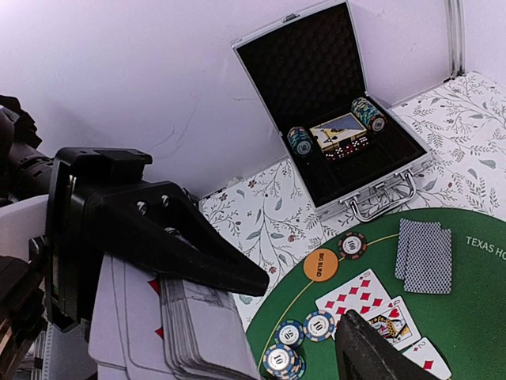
(1) gap between jaw tips and the metal case @ (x=258, y=41)?
Solution: 394 millimetres from the fingertips.
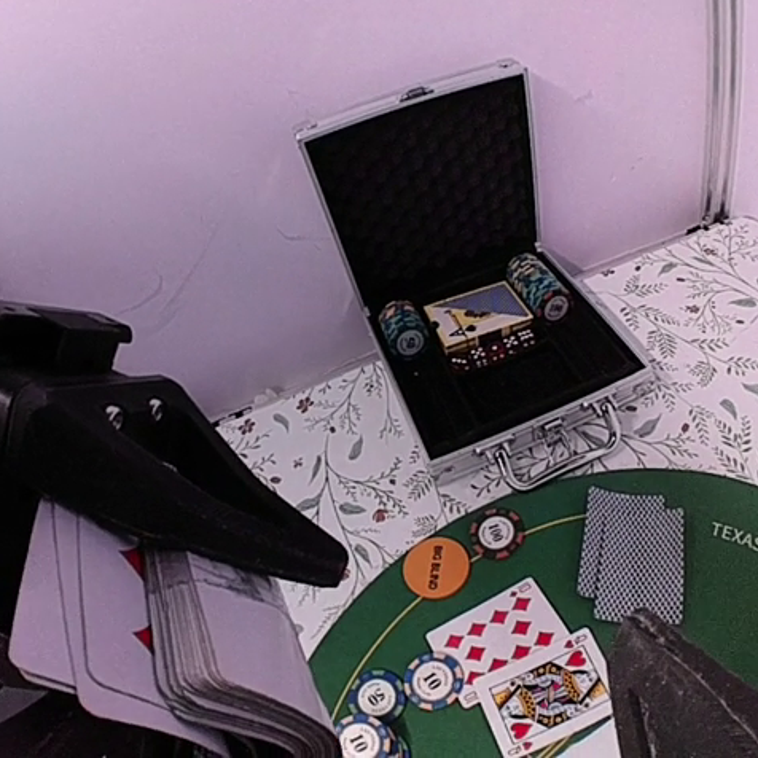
(2) gap between jaw tips and the metal case @ (x=422, y=172)?
Solution: 438 millimetres from the fingertips.
